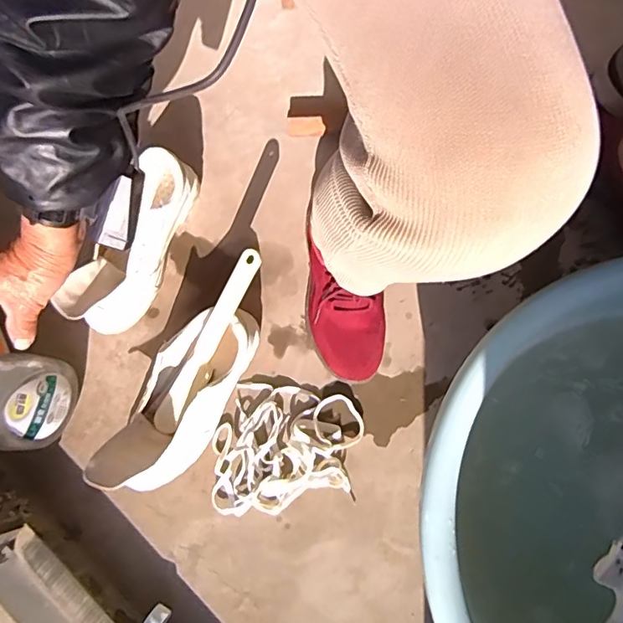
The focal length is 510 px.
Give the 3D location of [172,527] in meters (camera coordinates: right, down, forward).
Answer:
(-0.172, 0.268, 0.633)

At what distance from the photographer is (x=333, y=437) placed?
0.636m

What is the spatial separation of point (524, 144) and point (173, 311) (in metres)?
0.551

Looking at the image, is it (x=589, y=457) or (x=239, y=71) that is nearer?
(x=589, y=457)

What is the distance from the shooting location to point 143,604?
60.3 centimetres

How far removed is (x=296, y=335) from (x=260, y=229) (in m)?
0.155

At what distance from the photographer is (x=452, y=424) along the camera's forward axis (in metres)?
0.401

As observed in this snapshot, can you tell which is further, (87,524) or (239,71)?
(239,71)

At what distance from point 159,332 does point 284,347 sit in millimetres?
168

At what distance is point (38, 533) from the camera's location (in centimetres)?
59.7

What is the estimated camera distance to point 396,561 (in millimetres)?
619

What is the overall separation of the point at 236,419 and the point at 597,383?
0.408 metres

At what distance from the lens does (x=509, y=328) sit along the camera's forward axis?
1.363 feet

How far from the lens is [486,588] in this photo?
1.459 feet

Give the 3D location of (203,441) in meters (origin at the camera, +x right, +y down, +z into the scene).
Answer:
(-0.133, 0.160, 0.627)

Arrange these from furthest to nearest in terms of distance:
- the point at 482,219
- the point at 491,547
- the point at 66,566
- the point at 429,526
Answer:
the point at 66,566 > the point at 491,547 > the point at 429,526 > the point at 482,219

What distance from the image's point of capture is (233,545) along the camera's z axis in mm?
632

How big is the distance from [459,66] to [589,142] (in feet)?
0.229

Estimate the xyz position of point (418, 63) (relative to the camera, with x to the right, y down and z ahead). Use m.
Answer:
(0.048, -0.111, 0.229)

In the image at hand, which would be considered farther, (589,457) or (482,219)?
(589,457)

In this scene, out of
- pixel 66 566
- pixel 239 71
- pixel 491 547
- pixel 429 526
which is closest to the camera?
pixel 429 526

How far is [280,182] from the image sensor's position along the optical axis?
716 mm

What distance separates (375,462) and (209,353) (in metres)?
0.246
